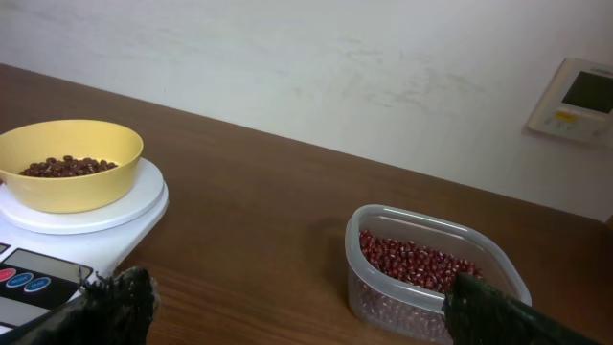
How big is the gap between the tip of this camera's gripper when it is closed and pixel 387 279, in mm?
172

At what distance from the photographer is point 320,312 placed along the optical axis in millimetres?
294

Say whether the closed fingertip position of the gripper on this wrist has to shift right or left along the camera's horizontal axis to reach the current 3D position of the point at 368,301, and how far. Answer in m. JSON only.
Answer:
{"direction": "right", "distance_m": 0.057}

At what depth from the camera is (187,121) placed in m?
0.603

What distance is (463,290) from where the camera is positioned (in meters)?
0.087

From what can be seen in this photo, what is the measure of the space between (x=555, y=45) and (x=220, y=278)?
611 millimetres

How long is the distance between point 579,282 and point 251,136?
1.840 ft

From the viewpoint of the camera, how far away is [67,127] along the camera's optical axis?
1.081 ft

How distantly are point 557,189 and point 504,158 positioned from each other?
129mm

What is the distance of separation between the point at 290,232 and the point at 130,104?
449 mm

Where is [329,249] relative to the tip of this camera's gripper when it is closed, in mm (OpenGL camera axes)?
(30, -58, -278)

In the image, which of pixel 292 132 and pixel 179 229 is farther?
pixel 292 132

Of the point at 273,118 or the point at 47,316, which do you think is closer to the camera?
the point at 47,316

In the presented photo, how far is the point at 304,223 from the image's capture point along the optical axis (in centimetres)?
40.6

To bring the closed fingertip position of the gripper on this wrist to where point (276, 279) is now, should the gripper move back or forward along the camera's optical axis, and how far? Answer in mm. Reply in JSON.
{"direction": "forward", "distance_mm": 222}

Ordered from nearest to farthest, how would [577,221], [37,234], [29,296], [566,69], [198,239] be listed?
[29,296] → [37,234] → [198,239] → [566,69] → [577,221]

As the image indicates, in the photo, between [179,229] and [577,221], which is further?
[577,221]

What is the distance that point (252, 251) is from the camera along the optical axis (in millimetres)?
343

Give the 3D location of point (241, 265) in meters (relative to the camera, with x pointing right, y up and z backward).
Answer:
(-0.064, -0.097, -0.322)

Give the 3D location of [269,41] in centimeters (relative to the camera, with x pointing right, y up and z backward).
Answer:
(-6.2, 23.5, -56.0)

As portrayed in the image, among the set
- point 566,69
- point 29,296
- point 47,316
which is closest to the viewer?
point 47,316

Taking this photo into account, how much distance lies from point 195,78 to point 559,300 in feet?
2.201

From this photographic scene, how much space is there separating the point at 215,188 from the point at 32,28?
1.795ft

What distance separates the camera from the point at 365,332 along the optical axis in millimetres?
286

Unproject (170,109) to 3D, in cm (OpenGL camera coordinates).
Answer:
(-27.3, 12.8, -63.7)

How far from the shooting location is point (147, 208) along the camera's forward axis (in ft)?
1.037

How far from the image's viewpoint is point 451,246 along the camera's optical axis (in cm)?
33.4
